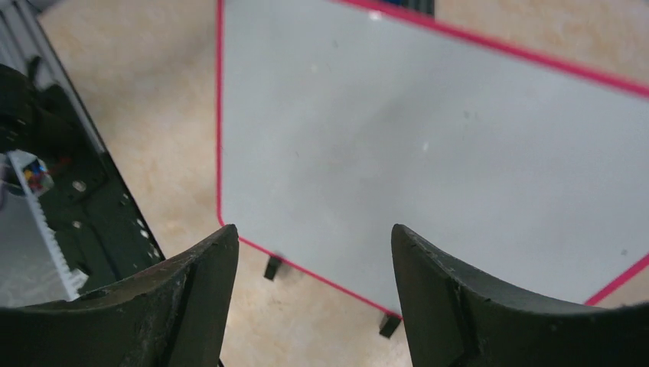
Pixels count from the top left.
Estimate depth: the spot at pixel [443, 273].
[1] 18.2cm [2] 4.2cm [3] 8.7cm
Answer:
3
Which one's nearer, the spot at pixel [467, 15] or the spot at pixel [490, 69]?
[1] the spot at pixel [490, 69] [2] the spot at pixel [467, 15]
Answer:
1
Find the real distance, not the image one, between the spot at pixel [490, 69] and the spot at pixel [203, 167].
[1] 37.1cm [2] 74.8cm
Answer:
1
